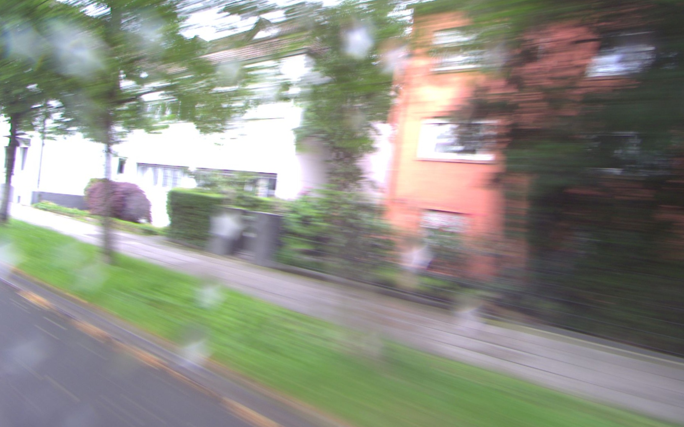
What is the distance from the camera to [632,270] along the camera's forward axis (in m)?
5.81

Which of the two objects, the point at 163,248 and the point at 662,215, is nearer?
the point at 662,215

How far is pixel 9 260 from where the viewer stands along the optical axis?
20.8ft

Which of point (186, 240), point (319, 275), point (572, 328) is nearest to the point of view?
point (572, 328)

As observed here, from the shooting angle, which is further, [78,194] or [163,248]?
[78,194]

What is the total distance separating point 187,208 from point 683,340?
12.2m

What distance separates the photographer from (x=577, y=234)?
6046 millimetres

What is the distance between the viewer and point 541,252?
6.81m

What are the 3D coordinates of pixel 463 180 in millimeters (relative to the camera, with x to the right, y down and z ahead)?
(3821, -1002, 11932)

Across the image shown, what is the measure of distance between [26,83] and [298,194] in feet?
35.3

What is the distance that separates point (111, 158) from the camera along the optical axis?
6.85m

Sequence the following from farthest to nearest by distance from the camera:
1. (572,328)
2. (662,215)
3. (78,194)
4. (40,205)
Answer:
1. (78,194)
2. (40,205)
3. (572,328)
4. (662,215)

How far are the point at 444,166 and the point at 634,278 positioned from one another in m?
7.14

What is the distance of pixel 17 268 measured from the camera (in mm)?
6090

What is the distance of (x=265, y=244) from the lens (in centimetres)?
964

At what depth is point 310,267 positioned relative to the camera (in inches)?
359

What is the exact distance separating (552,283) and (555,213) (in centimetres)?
119

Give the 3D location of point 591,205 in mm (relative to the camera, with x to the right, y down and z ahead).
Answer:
(3985, -116, 6020)

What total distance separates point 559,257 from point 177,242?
35.3 ft

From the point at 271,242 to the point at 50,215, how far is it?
15.0 metres

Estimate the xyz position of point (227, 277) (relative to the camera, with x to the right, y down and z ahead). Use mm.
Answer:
(-2453, 1321, 8021)

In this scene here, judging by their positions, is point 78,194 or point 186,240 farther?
point 78,194

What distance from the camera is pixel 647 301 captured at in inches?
218
